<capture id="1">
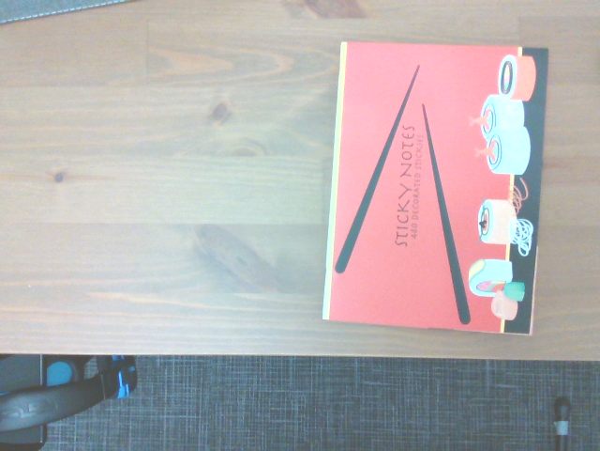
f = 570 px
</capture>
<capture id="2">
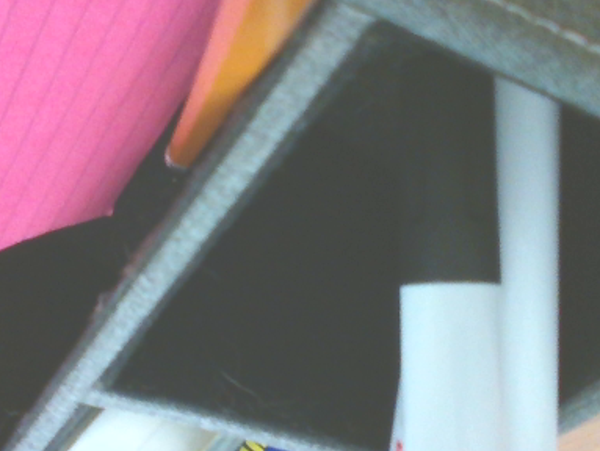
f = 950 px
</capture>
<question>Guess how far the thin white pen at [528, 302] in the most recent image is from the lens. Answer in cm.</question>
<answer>about 14.1 cm</answer>
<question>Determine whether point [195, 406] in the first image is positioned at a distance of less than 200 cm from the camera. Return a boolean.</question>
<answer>true</answer>
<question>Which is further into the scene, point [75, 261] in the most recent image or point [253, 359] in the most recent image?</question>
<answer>point [75, 261] in the most recent image</answer>
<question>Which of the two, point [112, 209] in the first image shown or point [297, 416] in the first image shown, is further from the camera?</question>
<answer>point [297, 416] in the first image shown</answer>
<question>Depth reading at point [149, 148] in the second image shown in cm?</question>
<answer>about 24.2 cm</answer>
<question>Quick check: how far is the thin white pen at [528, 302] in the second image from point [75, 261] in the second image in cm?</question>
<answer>about 16.3 cm</answer>
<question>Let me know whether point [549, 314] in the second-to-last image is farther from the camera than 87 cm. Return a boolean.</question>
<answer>false</answer>
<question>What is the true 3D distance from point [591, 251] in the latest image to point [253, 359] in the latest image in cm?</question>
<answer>about 6.1 cm</answer>
